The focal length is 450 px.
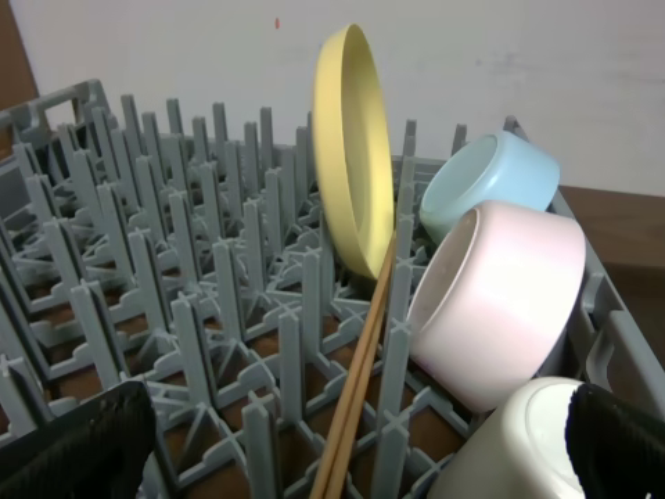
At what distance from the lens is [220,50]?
1.865 feet

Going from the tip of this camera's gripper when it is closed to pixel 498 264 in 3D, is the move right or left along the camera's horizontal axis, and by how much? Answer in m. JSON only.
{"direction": "right", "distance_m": 0.072}

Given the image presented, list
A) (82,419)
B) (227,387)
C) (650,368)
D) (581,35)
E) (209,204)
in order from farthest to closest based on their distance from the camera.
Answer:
1. (581,35)
2. (209,204)
3. (227,387)
4. (650,368)
5. (82,419)

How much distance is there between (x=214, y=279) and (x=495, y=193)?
22.6cm

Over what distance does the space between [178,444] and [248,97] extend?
0.456 m

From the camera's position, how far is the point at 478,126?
0.554 metres

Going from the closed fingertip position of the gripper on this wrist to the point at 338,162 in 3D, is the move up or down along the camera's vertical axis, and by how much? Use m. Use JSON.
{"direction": "up", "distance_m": 0.083}

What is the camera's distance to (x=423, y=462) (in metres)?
0.236

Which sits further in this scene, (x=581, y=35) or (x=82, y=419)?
(x=581, y=35)

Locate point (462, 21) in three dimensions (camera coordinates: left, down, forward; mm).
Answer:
(-147, -258, 501)

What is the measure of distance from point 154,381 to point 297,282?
5.21 inches

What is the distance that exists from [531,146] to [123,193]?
38.7 cm

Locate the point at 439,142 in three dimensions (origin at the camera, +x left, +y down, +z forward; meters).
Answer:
(-0.139, -0.138, 0.574)

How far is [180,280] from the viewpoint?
1.189ft

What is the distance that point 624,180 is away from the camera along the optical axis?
1.812ft

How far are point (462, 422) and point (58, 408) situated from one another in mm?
235

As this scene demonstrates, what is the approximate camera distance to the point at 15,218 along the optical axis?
42.3cm

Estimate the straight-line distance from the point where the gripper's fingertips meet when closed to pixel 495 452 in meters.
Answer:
0.086

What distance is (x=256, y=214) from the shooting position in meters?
0.338

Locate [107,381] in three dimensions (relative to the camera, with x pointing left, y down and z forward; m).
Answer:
(0.130, 0.076, 0.265)

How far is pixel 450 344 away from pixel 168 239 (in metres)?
0.291

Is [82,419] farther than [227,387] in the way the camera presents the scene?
No

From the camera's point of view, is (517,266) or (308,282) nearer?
(517,266)

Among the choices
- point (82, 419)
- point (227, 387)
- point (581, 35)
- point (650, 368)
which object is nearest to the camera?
point (82, 419)

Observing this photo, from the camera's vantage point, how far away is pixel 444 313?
0.213 meters

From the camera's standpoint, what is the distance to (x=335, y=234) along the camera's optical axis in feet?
0.923

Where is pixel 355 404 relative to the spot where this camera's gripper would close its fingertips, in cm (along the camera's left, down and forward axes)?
(-0.9, 5.4, 16.0)
